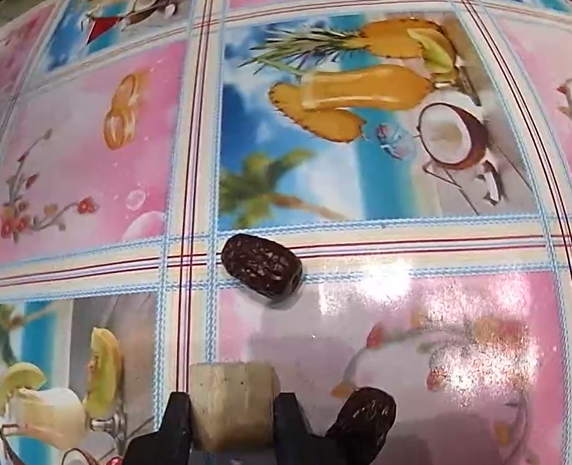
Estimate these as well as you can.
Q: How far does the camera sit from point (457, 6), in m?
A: 0.180 meters
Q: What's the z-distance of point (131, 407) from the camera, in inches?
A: 5.0 inches
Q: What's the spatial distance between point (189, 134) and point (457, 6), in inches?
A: 6.5 inches
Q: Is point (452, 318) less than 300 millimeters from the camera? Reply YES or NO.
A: YES
